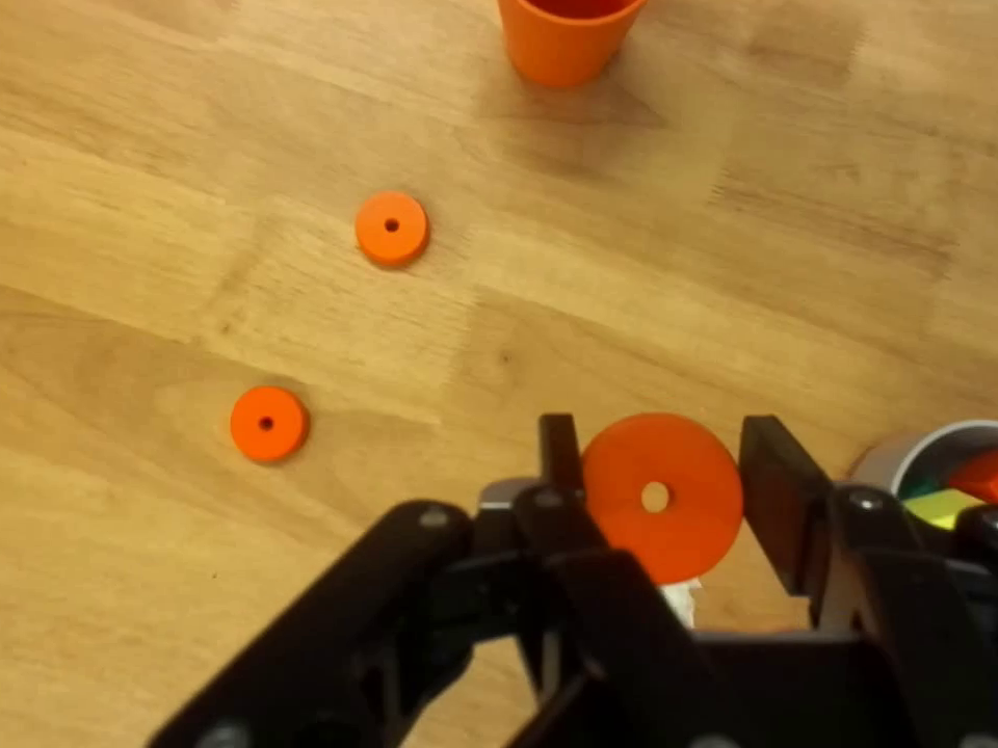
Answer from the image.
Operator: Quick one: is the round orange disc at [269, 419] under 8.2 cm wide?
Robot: Yes
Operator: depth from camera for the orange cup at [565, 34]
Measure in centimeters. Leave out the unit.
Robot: 32.6
